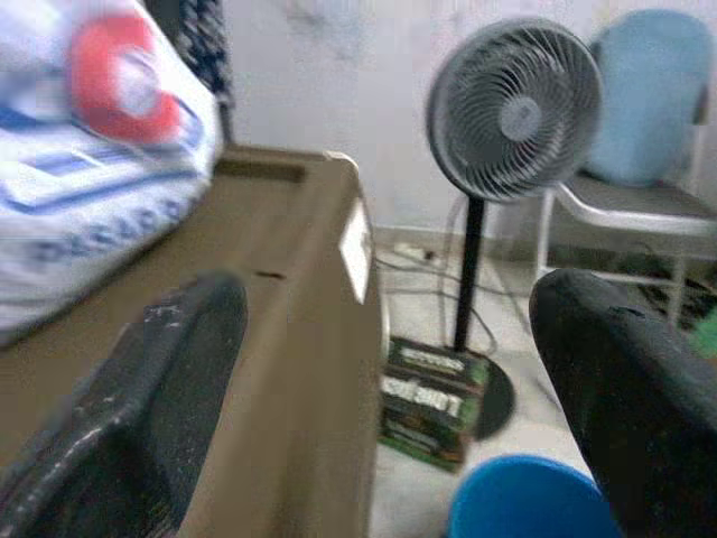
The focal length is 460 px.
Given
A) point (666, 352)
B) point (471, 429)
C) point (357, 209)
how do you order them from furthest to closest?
point (471, 429), point (357, 209), point (666, 352)

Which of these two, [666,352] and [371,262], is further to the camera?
[371,262]

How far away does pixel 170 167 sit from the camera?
0.260 metres

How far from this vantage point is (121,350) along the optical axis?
0.210 feet

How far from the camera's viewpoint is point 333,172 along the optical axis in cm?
38.5

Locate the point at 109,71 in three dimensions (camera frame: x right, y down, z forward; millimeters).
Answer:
(-118, -94, 213)

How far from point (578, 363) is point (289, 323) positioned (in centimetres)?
16.5

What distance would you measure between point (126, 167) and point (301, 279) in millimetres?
109

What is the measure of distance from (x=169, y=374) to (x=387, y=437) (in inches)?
37.18

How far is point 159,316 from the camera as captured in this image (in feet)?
0.232

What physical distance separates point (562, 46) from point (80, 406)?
2.426 ft

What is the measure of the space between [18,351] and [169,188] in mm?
111

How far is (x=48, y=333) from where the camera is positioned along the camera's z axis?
223 millimetres

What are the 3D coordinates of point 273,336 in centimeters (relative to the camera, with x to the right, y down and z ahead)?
(-4.1, 3.2, 21.6)

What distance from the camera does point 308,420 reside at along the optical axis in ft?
0.793

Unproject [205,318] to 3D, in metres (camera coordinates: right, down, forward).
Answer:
(-0.026, 0.008, 0.075)

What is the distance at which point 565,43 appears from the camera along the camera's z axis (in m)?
0.632

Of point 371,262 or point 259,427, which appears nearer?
point 259,427

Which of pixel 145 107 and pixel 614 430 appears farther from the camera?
pixel 145 107

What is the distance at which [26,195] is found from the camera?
19.4cm

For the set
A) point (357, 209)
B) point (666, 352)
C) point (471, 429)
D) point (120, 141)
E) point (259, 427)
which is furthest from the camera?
point (471, 429)

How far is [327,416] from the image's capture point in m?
0.270
